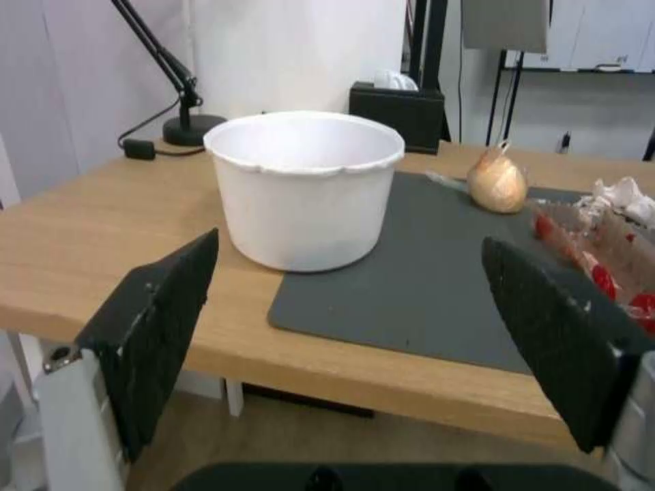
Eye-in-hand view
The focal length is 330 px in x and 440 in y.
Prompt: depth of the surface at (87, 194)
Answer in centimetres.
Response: 50.7 cm.

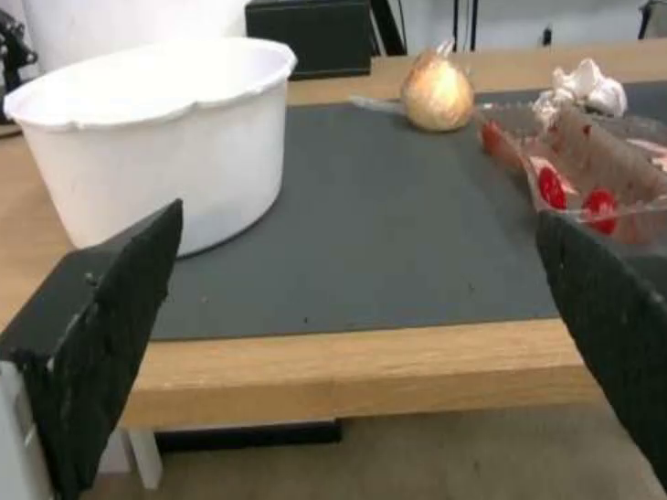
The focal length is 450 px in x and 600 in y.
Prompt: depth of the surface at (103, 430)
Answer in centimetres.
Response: 8.9 cm.

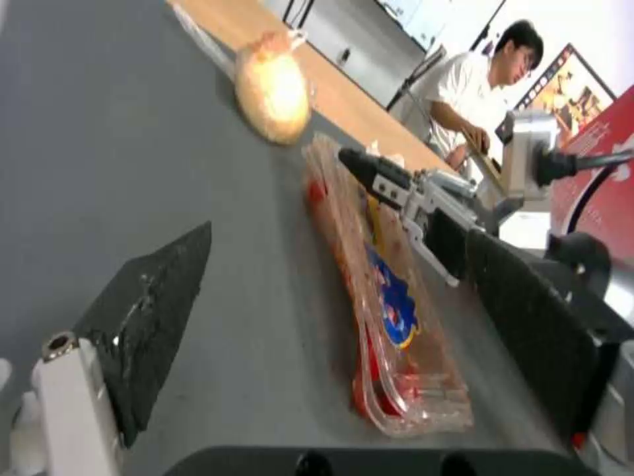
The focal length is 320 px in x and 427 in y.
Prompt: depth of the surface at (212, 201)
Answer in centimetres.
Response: 23.4 cm.

